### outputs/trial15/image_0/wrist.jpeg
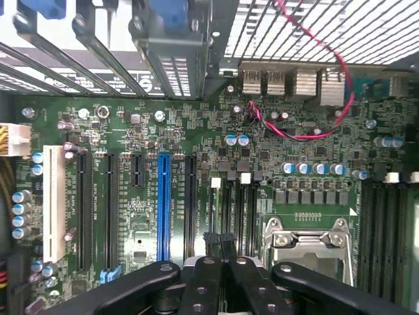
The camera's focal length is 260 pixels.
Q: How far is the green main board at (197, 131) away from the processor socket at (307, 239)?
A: 12.3 centimetres
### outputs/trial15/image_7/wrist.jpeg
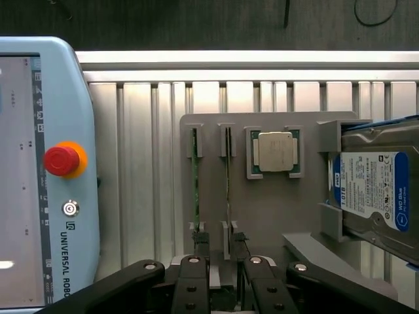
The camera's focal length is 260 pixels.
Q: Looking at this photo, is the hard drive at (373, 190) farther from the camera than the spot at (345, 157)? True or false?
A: false
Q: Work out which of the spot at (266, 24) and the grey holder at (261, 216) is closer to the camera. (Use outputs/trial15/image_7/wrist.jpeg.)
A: the grey holder at (261, 216)
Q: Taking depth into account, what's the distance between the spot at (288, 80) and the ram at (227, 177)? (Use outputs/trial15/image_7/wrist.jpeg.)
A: 13.7 centimetres
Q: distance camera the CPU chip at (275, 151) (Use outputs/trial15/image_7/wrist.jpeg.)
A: 28.3 centimetres
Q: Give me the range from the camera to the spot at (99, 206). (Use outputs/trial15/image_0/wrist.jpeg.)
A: 20.1 centimetres
